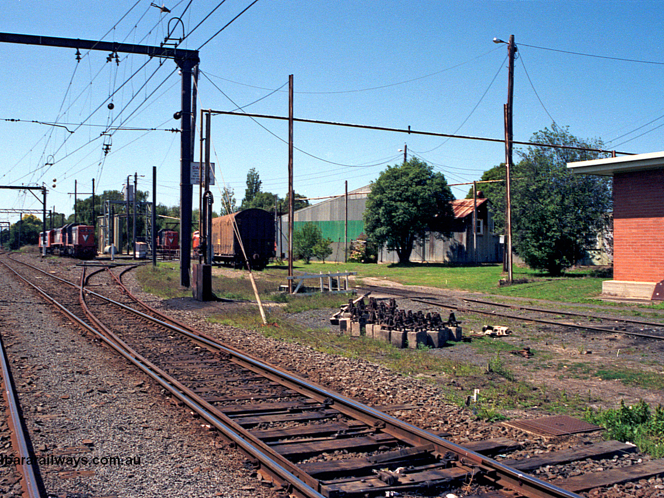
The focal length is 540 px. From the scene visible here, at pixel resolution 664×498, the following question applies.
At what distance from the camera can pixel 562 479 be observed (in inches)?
183

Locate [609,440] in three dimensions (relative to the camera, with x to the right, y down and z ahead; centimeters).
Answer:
(291, 201, 576)

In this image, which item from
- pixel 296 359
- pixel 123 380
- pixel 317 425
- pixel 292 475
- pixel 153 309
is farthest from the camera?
pixel 153 309

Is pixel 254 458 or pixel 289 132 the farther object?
pixel 289 132

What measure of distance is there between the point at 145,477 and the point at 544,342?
9.77 m

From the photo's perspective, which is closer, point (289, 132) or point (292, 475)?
point (292, 475)

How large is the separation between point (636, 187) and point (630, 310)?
5253 millimetres

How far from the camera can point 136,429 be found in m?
5.85

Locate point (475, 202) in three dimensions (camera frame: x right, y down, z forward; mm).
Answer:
(10869, -3556, 41482)

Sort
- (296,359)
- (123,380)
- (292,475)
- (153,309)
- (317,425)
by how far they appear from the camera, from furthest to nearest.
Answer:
(153,309), (296,359), (123,380), (317,425), (292,475)

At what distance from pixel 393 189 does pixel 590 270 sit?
1671 centimetres

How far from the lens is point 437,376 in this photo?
8.62 metres

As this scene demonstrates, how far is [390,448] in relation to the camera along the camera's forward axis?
5.37 meters

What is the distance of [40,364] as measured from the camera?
890 cm

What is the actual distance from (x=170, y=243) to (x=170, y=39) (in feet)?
139

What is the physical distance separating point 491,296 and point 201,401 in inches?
669

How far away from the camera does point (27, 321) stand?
13.8 m

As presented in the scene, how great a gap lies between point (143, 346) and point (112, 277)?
1972cm

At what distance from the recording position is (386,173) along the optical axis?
4526 cm

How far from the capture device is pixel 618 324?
46.8ft

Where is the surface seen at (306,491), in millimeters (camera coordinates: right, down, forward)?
(-200, 1872, 4172)

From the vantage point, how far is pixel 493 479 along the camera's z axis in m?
4.55

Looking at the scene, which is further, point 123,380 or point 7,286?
point 7,286
